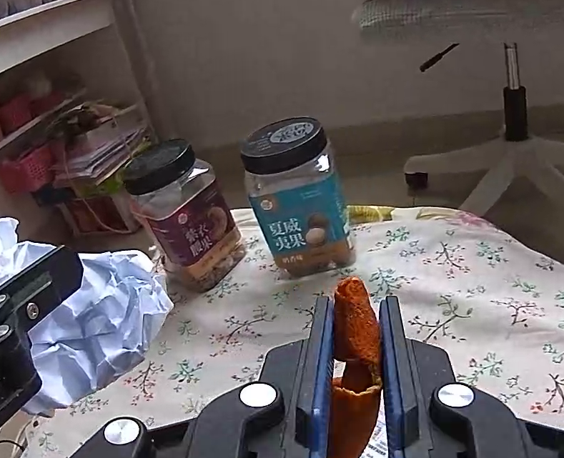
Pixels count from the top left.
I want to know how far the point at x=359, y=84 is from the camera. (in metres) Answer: 1.257
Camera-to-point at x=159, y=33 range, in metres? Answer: 1.324
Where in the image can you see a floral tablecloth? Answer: x=503, y=323
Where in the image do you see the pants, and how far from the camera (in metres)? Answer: No pants visible.
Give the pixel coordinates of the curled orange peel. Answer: x=354, y=380
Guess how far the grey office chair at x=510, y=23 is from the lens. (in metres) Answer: 0.498
